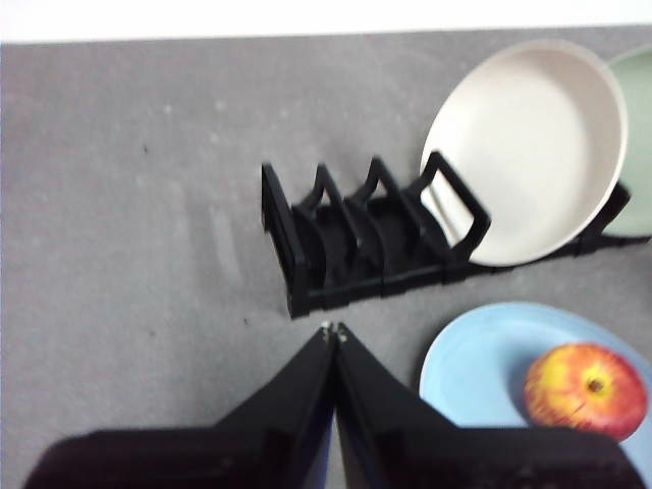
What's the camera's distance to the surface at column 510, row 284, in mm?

440 millimetres from the camera.

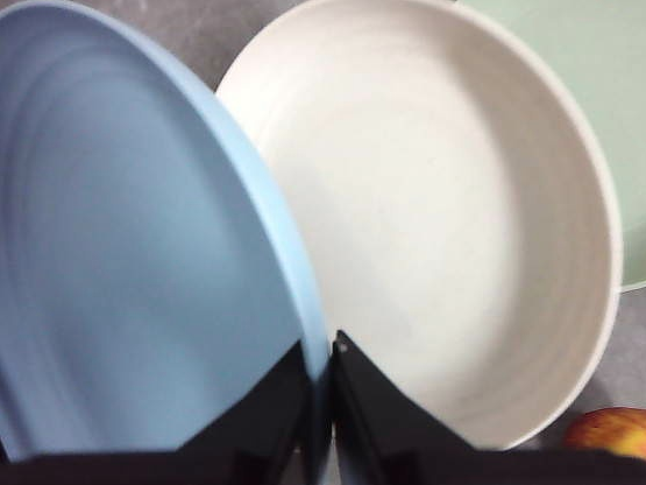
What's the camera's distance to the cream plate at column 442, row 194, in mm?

228 millimetres from the camera.

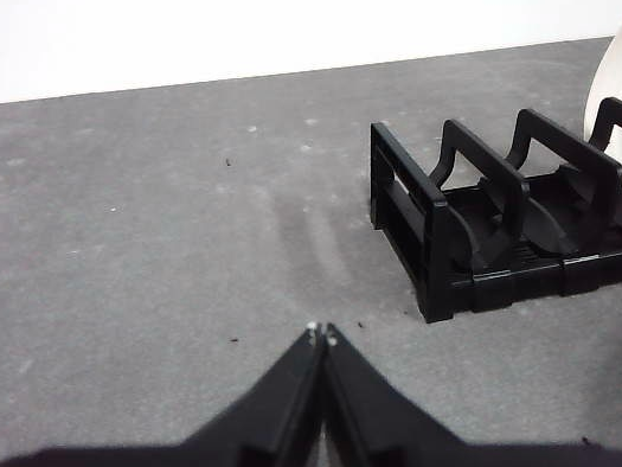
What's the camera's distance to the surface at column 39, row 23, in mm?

684 millimetres from the camera.

